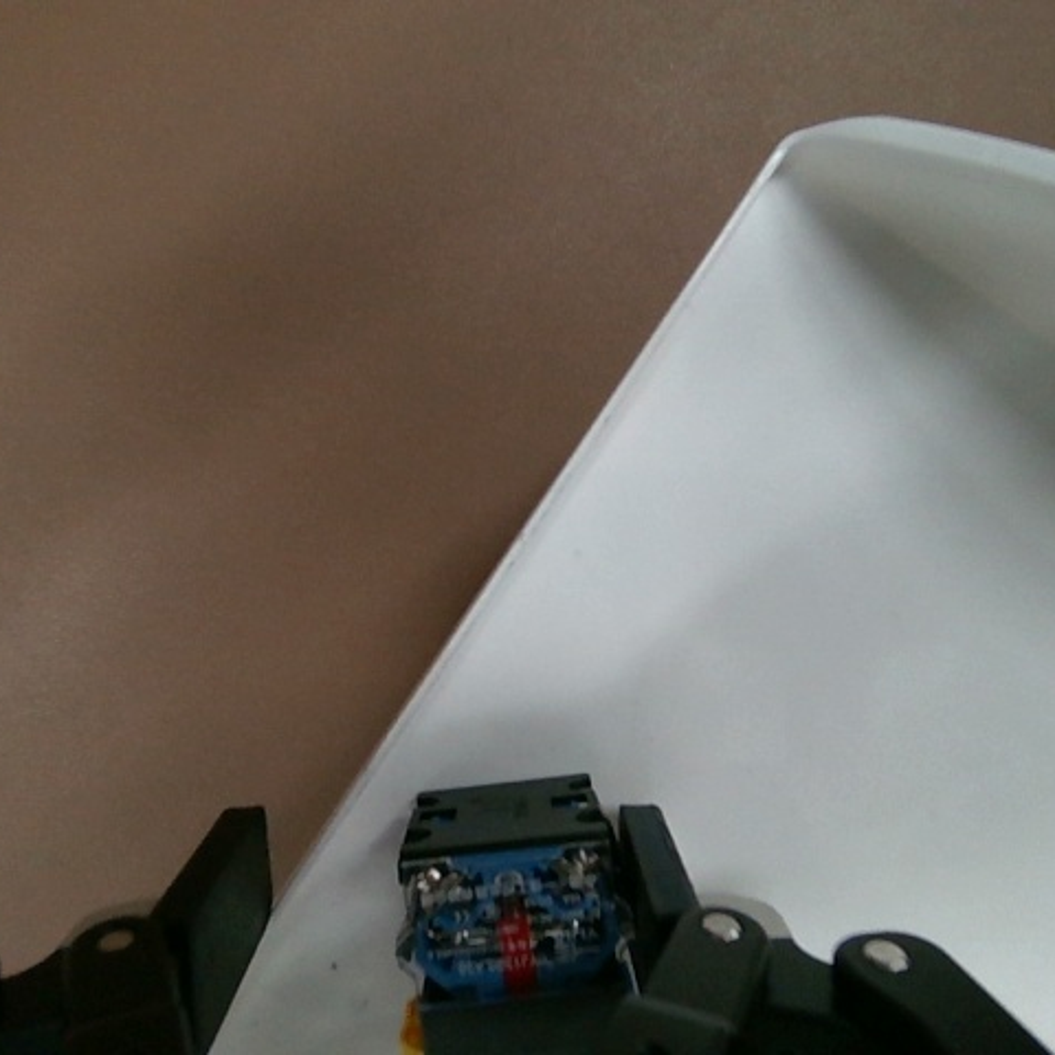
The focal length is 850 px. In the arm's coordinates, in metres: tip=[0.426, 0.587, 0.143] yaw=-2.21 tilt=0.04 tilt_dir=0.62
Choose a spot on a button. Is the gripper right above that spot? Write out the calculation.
Button: at (506, 915)
Spot straight below the gripper: (443, 840)
Error right in the image ≈ 0.013 m
Error up in the image ≈ -0.004 m
Image right, in the arm's axes = (cos(yaw), sin(yaw)) = (cos(-2.21), sin(-2.21)) = (-0.597, -0.803)
Image up, in the arm's axes = (-sin(yaw), cos(yaw)) = (0.803, -0.597)
Move = error right * image right + error up * image up = 0.013 * (-0.597, -0.803) + (-0.004) * (0.803, -0.597) = (-0.011, -0.008) m
Target = tip + move = (0.426, 0.587) + (-0.011, -0.008) = (0.415, 0.579) m
Length of the move = sqrt((-0.011)^2 + (-0.008)^2) = 0.014 m
Lined up (within 0.02 m)? 0.014 < 0.02, so yes
